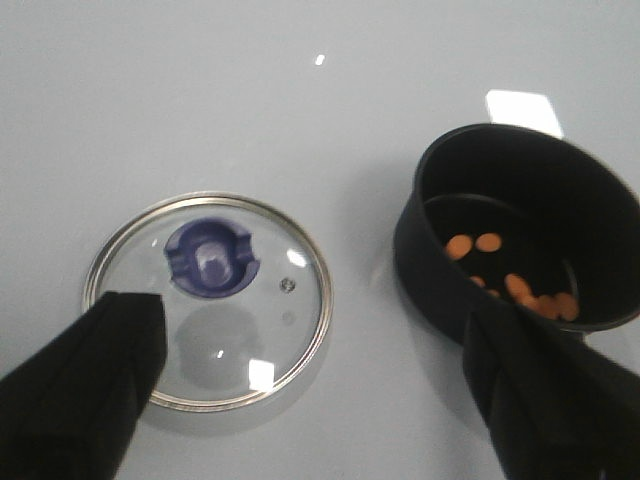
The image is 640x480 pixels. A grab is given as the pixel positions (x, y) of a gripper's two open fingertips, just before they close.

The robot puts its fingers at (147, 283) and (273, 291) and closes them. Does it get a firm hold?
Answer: Yes

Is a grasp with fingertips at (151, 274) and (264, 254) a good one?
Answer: Yes

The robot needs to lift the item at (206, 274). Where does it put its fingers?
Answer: [[150, 280], [272, 271]]

